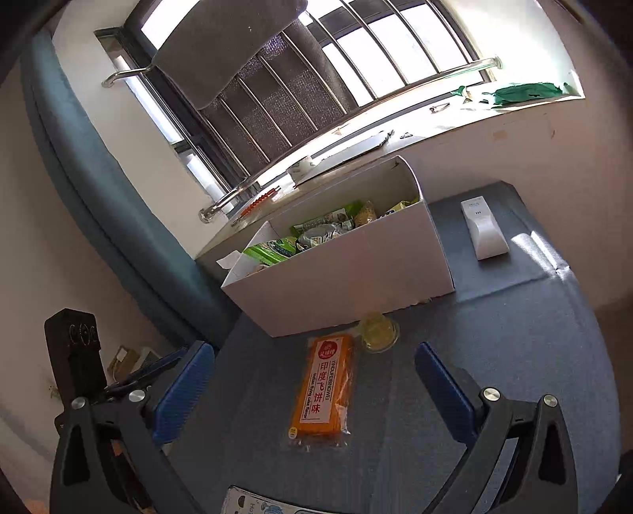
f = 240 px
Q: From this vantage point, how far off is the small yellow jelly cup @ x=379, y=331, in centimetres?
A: about 26 cm
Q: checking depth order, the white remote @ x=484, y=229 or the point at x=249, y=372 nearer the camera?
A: the white remote @ x=484, y=229
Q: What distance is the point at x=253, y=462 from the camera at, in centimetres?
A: about 20 cm
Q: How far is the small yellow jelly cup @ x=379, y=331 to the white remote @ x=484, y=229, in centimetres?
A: about 18 cm
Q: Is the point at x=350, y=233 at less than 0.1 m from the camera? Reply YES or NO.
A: NO
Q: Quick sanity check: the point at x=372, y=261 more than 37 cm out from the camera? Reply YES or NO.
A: NO
